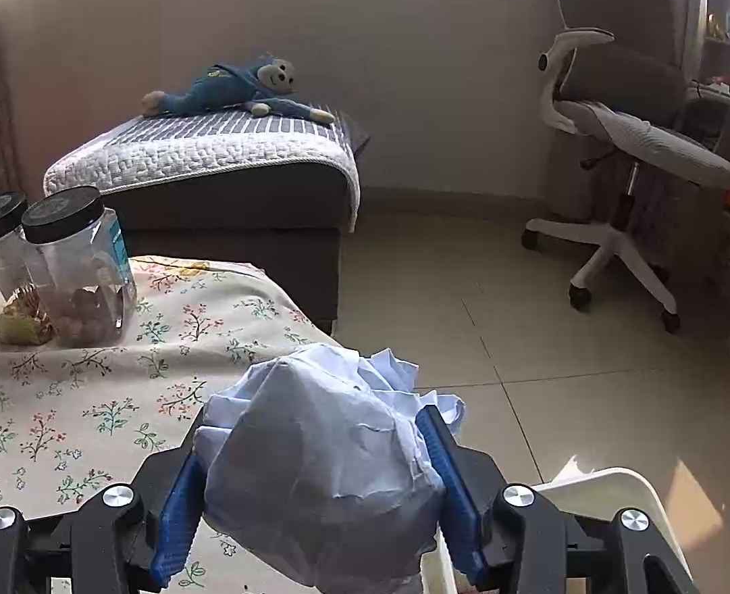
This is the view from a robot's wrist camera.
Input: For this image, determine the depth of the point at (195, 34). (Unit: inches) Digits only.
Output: 37.4
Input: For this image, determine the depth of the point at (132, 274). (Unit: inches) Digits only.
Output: 17.2
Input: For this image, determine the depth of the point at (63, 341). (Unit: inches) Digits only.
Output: 14.8
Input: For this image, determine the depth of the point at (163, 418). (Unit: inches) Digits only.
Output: 12.9
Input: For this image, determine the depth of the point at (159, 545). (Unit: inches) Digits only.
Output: 2.3
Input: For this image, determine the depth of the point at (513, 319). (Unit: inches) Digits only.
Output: 37.2
